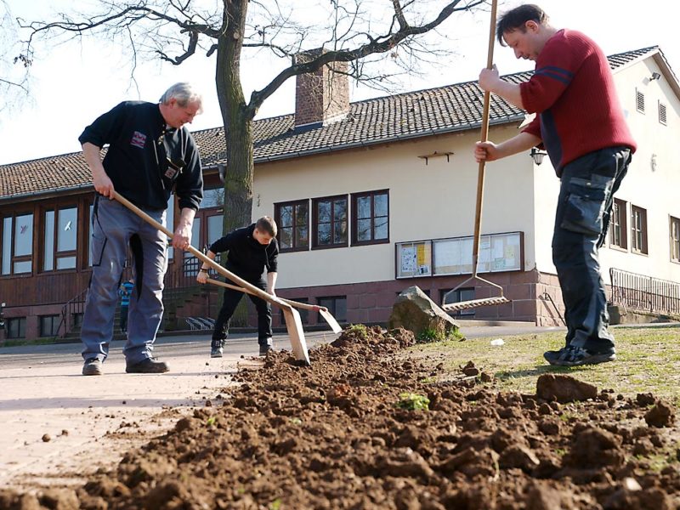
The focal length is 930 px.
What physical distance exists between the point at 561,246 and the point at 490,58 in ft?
6.24

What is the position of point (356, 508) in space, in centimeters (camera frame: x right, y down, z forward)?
(4, 63, 232)

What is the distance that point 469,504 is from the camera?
232 cm

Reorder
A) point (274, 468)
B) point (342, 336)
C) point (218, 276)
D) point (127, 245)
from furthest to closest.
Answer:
1. point (218, 276)
2. point (342, 336)
3. point (127, 245)
4. point (274, 468)

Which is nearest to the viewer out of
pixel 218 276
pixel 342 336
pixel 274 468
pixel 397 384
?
pixel 274 468

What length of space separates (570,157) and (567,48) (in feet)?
2.13

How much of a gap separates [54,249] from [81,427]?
26.2m

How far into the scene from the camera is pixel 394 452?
2879 millimetres

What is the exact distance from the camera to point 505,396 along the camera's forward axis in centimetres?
424

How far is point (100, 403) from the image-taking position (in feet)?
16.1

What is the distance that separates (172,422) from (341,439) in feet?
3.98

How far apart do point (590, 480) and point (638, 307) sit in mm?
22215

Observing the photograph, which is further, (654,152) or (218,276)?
(654,152)

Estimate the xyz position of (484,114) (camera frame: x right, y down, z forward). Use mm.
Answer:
(1107, -1081, 7137)

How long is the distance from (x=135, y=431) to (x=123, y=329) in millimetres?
19349

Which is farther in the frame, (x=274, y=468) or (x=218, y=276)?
(x=218, y=276)

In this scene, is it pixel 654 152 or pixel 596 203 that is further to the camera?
pixel 654 152

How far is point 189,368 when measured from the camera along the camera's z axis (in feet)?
23.8

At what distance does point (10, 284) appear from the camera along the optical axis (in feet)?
96.8

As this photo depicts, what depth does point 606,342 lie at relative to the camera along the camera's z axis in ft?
17.9

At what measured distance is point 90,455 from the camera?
11.3 ft

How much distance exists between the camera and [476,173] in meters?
21.6

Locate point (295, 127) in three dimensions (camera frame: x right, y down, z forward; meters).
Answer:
(-1.33, -3.80, 27.77)
